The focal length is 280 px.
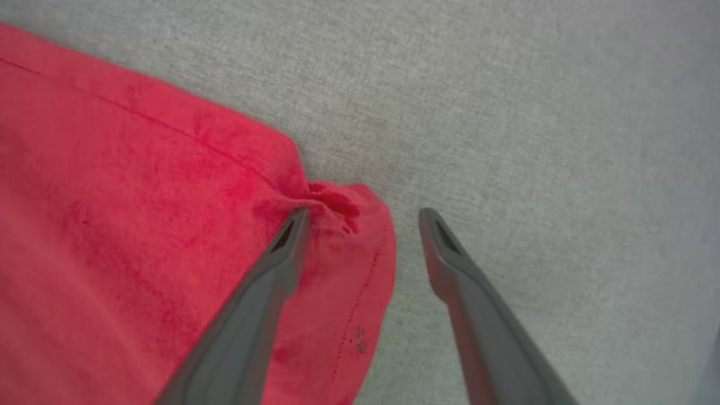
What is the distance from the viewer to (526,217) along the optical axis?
14.2 centimetres

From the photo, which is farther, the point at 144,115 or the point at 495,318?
the point at 144,115

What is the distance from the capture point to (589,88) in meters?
0.15

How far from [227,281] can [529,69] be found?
0.590 feet

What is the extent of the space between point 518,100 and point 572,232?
77 mm

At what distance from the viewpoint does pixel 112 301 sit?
0.11 metres

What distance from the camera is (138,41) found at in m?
0.11

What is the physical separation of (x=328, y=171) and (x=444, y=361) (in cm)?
11.3

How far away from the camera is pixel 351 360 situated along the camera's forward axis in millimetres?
130

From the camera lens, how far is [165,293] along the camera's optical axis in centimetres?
11.6

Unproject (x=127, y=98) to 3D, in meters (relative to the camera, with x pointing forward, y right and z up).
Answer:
(0.109, -0.094, 0.042)

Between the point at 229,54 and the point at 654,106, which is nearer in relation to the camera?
the point at 229,54

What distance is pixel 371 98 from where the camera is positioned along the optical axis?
128 millimetres

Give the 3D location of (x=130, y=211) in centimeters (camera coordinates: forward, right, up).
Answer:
(11.3, -9.5, -0.4)

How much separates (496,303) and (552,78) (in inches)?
5.38

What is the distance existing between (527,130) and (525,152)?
0.01 metres

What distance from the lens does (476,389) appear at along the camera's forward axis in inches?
2.37

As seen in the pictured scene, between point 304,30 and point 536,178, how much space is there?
135 mm

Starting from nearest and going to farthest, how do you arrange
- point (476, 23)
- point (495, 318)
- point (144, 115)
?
point (495, 318)
point (144, 115)
point (476, 23)

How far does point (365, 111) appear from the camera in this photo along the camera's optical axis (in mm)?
127

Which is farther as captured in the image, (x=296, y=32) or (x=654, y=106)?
(x=654, y=106)

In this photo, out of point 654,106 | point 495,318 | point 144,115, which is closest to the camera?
point 495,318

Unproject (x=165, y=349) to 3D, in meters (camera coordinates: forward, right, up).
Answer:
(0.118, -0.085, -0.066)
